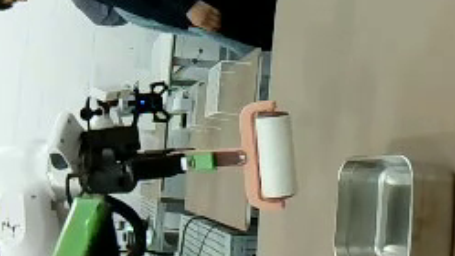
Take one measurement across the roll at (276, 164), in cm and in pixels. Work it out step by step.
True span ~ 10.1 cm
Endpoints: (272, 114), (279, 196)
Apparent span = sqrt((279 - 272)**2 + (196 - 114)**2) = 82 px
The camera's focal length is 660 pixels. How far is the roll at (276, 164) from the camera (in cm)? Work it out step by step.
Distance = focal length * true span / apparent span = 660 * 10.1 / 82 = 81.3 cm
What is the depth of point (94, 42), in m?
4.490
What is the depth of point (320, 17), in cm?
106.7
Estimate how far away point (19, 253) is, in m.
0.742
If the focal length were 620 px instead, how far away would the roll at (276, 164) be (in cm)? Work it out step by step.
Distance = focal length * true span / apparent span = 620 * 10.1 / 82 = 76.4 cm
